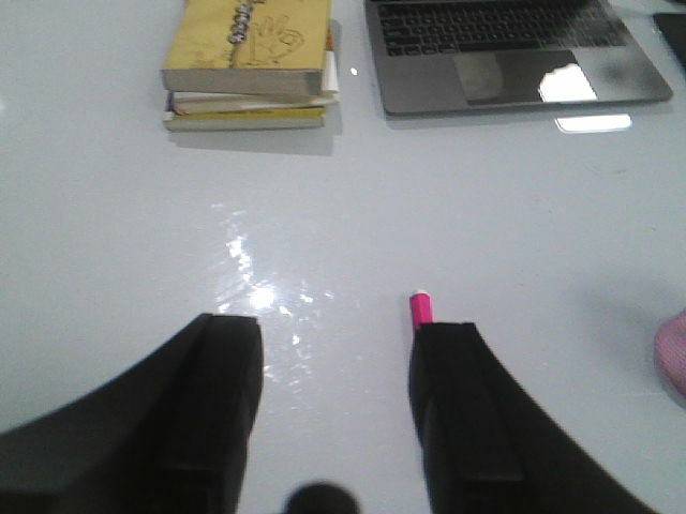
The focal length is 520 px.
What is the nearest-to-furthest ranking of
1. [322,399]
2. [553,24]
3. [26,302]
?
[322,399] → [26,302] → [553,24]

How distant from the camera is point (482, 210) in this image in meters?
0.463

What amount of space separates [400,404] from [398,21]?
442mm

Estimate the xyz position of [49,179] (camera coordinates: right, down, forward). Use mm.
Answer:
(-262, -48, 472)

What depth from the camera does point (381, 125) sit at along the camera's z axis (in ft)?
1.720

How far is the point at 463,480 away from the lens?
0.238ft

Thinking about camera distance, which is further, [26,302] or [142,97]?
[142,97]

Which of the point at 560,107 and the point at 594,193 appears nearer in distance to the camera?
the point at 594,193

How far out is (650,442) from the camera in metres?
0.351

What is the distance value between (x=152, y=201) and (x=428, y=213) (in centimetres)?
24.1

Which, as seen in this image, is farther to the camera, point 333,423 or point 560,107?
point 560,107

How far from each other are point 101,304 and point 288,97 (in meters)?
0.247

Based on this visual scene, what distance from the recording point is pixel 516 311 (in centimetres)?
40.7

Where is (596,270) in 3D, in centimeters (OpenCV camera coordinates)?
(20.5, 3.0, 43.0)

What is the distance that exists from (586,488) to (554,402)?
329mm

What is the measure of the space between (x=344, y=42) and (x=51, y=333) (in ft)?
1.386

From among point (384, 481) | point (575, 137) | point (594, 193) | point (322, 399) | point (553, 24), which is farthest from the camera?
point (553, 24)

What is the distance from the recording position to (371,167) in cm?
49.1

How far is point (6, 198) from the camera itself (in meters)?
0.458

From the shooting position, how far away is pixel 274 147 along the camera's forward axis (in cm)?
50.3

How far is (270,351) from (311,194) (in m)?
0.152

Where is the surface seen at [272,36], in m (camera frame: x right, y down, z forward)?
(-0.067, -0.184, 0.495)

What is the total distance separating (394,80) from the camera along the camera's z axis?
551 millimetres
